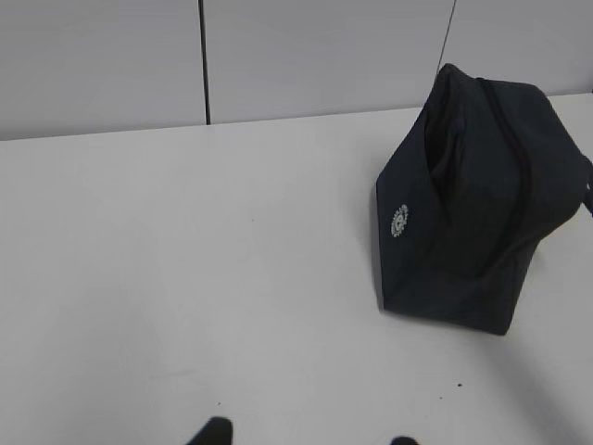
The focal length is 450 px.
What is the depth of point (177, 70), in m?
0.55
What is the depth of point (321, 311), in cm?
42.7
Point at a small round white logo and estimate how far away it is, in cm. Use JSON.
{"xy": [397, 220], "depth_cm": 43.1}
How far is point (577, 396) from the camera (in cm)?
38.7
